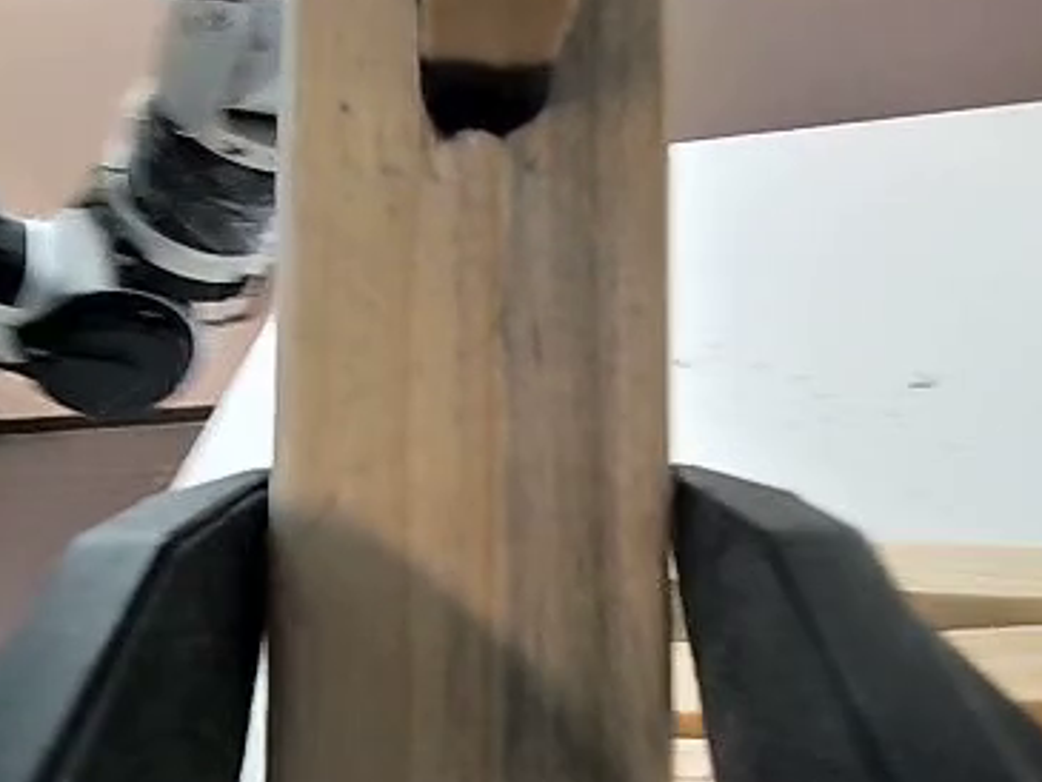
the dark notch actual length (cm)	1.3
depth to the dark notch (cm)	9.0
